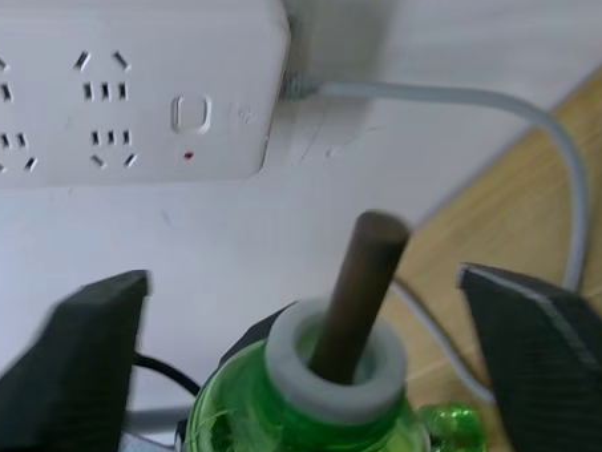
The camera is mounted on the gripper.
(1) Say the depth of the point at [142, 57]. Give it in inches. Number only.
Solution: 7.3
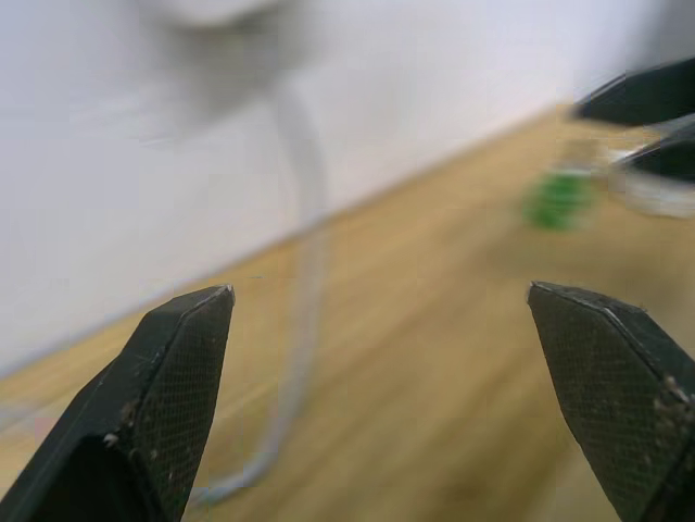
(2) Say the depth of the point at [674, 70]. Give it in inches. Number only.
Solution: 7.6
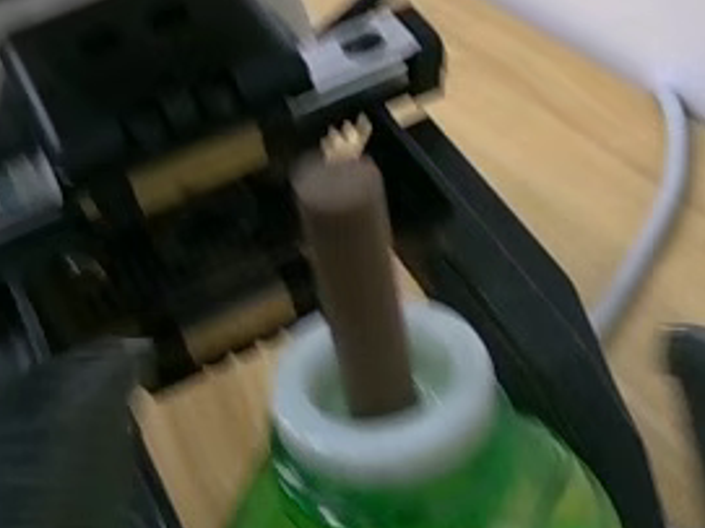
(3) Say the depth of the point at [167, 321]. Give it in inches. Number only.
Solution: 6.0
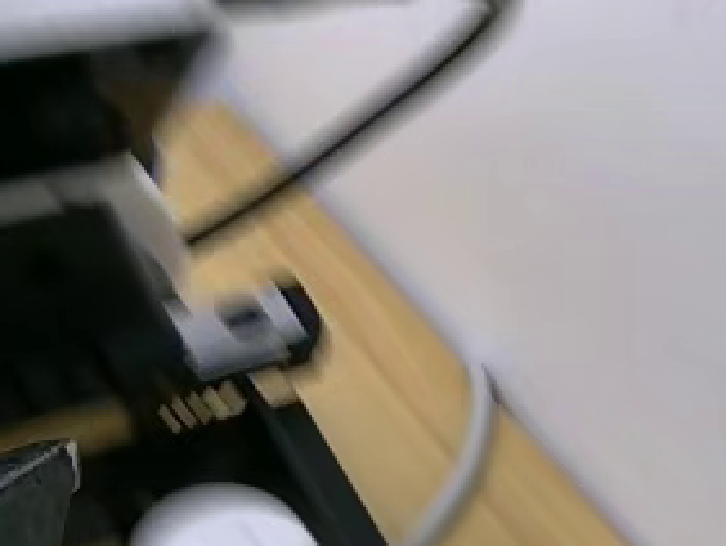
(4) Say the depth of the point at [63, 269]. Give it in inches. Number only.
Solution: 5.2
